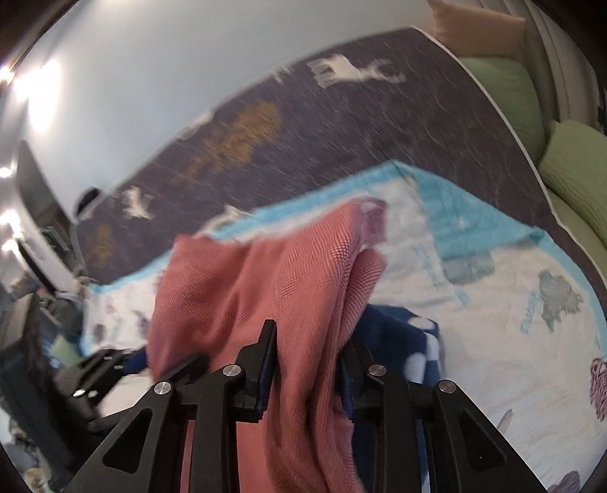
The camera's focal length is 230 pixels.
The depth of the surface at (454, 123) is 392 millimeters.
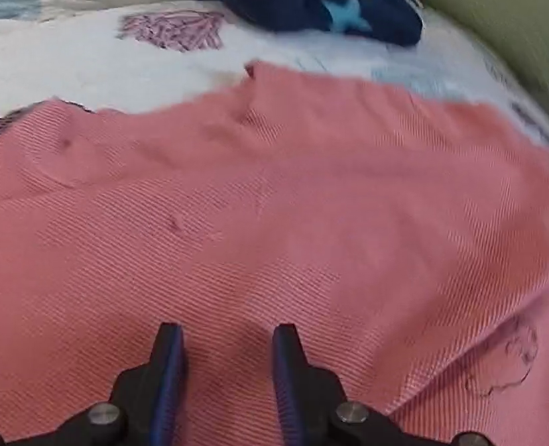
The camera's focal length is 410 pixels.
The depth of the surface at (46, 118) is 167 millimeters.
